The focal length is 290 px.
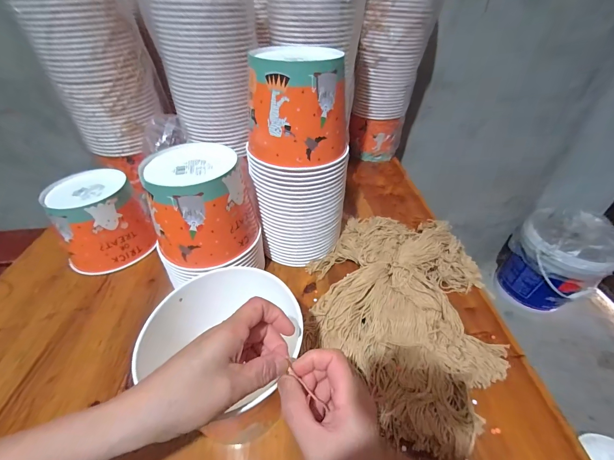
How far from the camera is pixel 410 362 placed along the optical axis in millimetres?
350

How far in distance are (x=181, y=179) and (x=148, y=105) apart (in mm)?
324

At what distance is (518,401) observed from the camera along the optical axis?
0.36 m

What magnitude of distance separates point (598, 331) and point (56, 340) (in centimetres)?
168.5

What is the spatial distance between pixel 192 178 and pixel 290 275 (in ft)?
0.78

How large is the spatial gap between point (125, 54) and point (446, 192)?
44.35 inches

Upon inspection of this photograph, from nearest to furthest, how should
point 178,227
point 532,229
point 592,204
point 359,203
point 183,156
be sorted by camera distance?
point 178,227, point 183,156, point 359,203, point 532,229, point 592,204

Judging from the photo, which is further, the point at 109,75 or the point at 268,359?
the point at 109,75

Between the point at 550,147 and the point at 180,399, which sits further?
the point at 550,147

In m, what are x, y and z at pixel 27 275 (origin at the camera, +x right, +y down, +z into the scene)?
(-0.511, 0.084, 0.526)

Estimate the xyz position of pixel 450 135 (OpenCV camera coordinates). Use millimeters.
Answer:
(527, -347, 1053)

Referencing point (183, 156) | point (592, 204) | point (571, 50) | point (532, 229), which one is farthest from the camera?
point (592, 204)

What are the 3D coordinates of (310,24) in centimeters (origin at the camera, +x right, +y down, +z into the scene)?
(0.8, -38.1, 53.3)

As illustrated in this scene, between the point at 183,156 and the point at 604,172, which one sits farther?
the point at 604,172

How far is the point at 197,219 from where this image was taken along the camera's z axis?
0.38 metres

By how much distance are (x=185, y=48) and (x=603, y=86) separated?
4.290 feet

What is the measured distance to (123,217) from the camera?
50.6 cm

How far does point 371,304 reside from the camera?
0.42 meters

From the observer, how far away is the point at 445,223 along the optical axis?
1.839 feet

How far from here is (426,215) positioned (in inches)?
26.10

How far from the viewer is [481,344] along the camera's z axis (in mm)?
401

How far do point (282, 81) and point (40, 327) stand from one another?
20.08 inches

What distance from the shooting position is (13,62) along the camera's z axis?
33.83 inches
